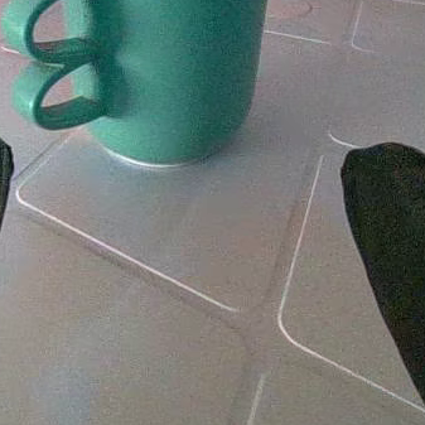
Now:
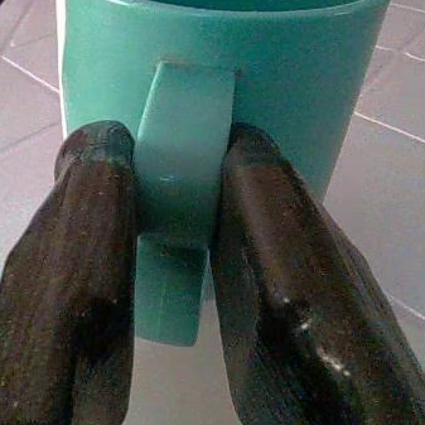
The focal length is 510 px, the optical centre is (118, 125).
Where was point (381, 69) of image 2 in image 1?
hidden
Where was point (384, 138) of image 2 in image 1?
hidden
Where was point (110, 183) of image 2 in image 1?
on the gripper
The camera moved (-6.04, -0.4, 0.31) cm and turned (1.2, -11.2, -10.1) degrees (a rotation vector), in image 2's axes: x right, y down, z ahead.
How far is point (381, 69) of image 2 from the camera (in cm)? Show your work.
Same point in image 1: hidden, so can't triangulate
Estimated depth: about 32.3 cm
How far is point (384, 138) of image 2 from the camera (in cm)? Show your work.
Same point in image 1: hidden, so can't triangulate
Estimated depth: about 25.0 cm
